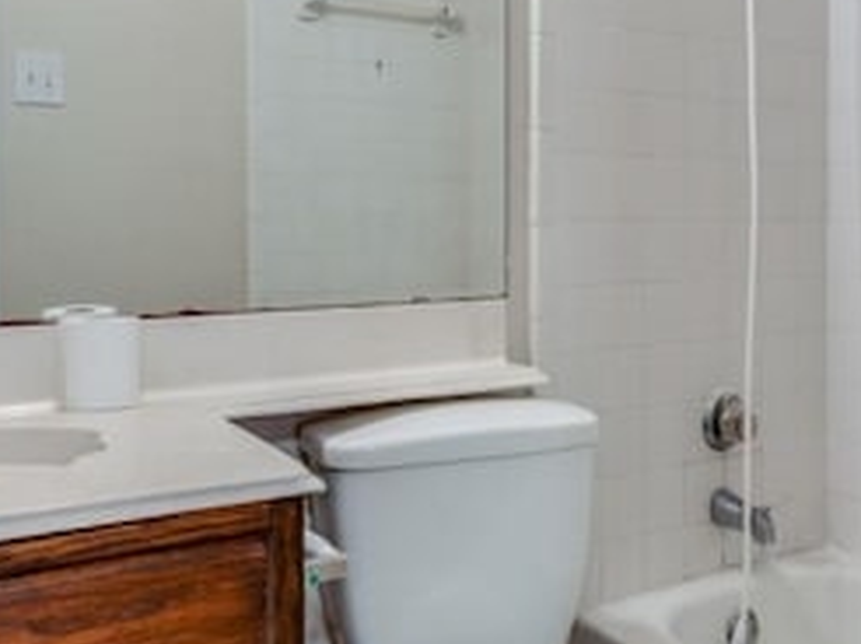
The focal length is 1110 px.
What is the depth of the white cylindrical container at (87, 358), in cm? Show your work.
Edge pixels: (93, 304), (93, 412)
Actual size ≈ 13.5 cm
Size in pixels = 412 - 304 = 108 px
Distance from the camera = focal length × actual size / size in pixels = 1110 × 13.5 / 108 = 138.8 cm
